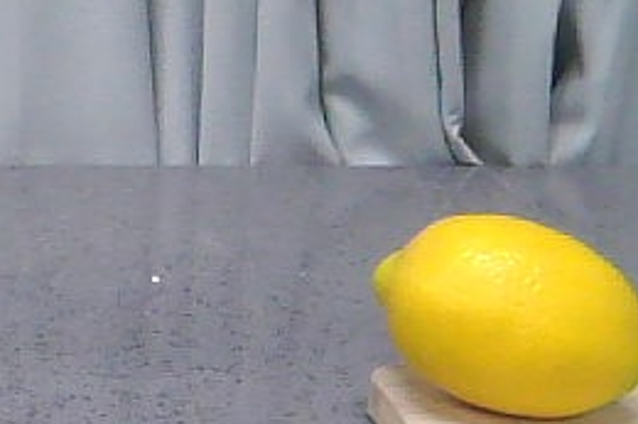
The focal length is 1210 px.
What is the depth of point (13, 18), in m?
0.73
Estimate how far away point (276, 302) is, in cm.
55.2
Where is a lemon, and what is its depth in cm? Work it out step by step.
Location: (509, 310)
Opposite edges: (492, 407), (537, 224)
Size in pixels = √((537 - 492)² + (407 - 224)²) = 188 px
Actual size ≈ 6.2 cm
Distance = focal length × actual size / size in pixels = 1210 × 6.2 / 188 = 39.9 cm
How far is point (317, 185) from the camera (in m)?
0.73
